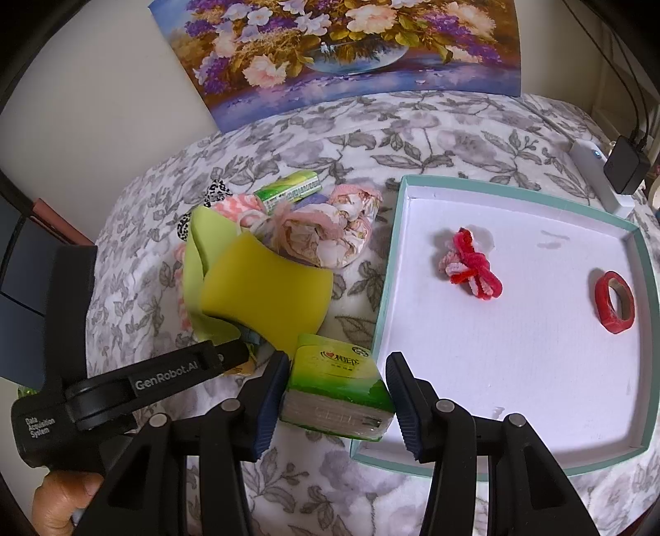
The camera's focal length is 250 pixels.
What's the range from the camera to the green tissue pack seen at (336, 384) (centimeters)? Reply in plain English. The distance from the camera to the green tissue pack seen at (336, 384) is 9.5 cm.
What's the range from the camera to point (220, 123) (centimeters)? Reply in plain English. The distance from the camera to point (220, 123) is 40.7 cm.
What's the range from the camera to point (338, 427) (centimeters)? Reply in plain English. The distance from the camera to point (338, 427) is 9.2 cm.
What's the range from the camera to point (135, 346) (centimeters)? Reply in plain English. The distance from the camera to point (135, 346) is 27.6 cm.
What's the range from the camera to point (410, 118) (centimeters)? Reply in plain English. The distance from the camera to point (410, 118) is 28.0 cm.
